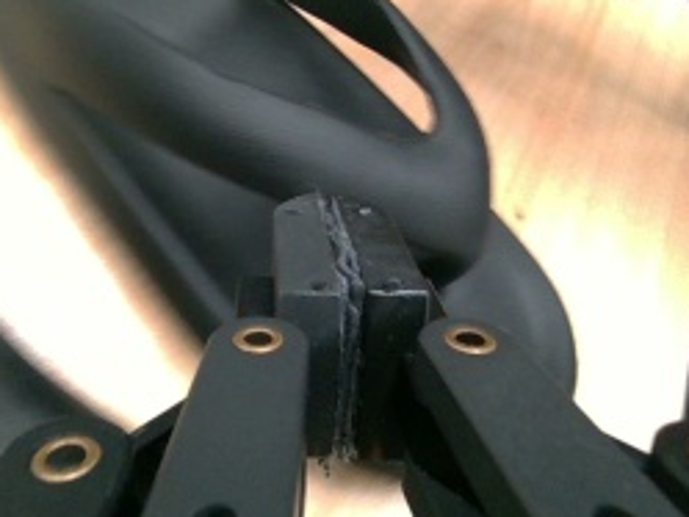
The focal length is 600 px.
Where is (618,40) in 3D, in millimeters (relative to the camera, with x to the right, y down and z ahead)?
(147, -119, 342)

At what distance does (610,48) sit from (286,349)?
1.074 ft

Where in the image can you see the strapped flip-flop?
(233, 73)

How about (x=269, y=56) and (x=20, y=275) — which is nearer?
(x=20, y=275)

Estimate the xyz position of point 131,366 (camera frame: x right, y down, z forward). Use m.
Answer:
(-0.060, 0.031, 0.165)

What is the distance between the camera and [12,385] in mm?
147

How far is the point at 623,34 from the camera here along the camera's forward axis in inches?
13.68

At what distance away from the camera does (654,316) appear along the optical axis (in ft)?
0.84

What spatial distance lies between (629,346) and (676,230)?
0.07m

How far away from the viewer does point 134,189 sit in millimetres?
176

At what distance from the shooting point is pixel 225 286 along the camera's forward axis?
0.575 ft

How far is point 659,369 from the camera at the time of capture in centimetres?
24.6

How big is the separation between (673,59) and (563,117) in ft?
0.37

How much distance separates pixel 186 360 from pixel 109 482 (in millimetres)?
122

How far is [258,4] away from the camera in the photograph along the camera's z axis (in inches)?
8.61

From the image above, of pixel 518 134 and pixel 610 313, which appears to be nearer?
pixel 610 313

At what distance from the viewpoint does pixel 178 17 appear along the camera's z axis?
0.676 feet

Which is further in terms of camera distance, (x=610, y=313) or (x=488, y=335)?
(x=610, y=313)
